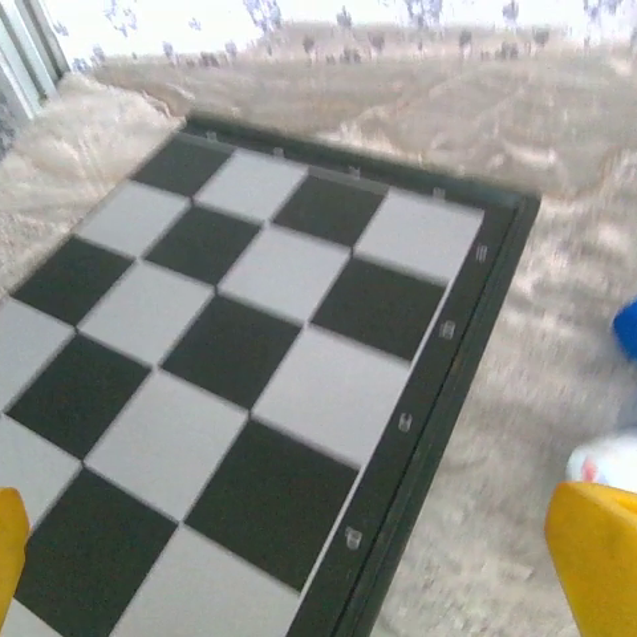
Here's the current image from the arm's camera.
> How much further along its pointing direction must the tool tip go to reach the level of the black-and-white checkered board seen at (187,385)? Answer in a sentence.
Counting only the direction the gripper points, the black-and-white checkered board seen at (187,385) is ahead of the jaw tips by 3.3 in.
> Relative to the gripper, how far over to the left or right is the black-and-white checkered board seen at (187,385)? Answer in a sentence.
The lateral move that lines the hand up with the black-and-white checkered board seen at (187,385) is 1.3 in left.
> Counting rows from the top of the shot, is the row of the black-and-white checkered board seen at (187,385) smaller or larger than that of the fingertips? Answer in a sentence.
The row number is smaller for the black-and-white checkered board seen at (187,385).
